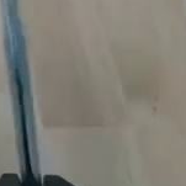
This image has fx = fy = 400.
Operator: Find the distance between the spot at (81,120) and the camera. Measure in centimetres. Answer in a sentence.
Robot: The estimated depth of the spot at (81,120) from the camera is 18.7 centimetres.
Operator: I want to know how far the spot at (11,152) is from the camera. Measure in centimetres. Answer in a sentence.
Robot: The spot at (11,152) sits 16.8 centimetres from the camera.
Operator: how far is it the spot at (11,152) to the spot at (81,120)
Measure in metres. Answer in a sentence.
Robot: Going straight from the spot at (11,152) to the spot at (81,120) covers 0.037 metres.
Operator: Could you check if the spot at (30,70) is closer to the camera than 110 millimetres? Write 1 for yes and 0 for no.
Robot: 0
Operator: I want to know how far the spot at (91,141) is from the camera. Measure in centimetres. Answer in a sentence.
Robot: The camera sees the spot at (91,141) at a depth of 18.3 centimetres.
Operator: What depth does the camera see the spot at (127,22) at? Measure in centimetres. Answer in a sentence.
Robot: The spot at (127,22) lies at roughly 22.2 centimetres from the camera.
